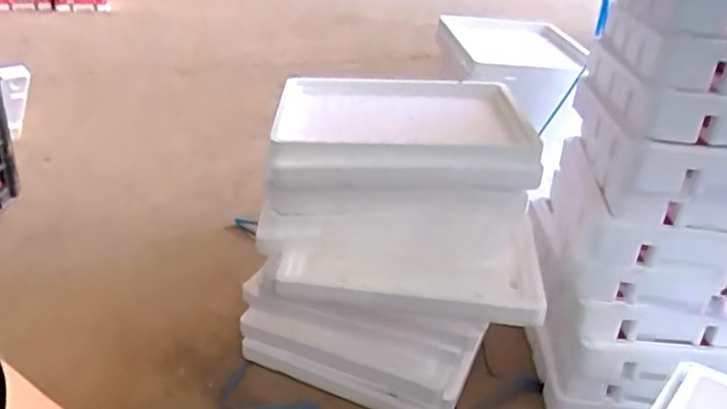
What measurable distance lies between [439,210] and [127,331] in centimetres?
67.0

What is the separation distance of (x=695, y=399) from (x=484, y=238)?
310 millimetres

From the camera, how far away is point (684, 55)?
73.8 centimetres

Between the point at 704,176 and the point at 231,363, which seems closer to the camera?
the point at 704,176

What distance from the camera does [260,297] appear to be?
1.017m

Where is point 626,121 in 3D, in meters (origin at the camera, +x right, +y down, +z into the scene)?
(0.329, -0.104, 0.805)

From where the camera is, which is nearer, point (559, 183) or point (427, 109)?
point (427, 109)

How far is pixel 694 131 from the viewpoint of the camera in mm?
769

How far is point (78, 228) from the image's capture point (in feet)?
4.487

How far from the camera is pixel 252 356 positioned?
1055 millimetres

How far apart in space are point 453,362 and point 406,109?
1.281 feet

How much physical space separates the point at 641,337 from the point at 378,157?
0.465m

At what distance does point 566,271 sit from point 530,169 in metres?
0.228

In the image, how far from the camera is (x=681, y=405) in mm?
658

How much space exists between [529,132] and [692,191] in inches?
8.97

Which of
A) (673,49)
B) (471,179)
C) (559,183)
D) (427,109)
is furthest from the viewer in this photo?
(559,183)

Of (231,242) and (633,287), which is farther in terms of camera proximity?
(231,242)

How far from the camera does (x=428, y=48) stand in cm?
227.7

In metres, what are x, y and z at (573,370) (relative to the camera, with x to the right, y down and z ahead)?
(0.310, 0.244, 0.951)

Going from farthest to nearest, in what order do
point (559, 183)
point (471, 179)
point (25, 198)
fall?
point (25, 198), point (559, 183), point (471, 179)

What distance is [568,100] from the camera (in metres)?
1.131

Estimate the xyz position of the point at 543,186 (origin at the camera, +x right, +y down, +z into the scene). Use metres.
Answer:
(0.343, -0.034, 1.224)

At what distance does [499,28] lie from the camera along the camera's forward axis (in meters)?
1.427
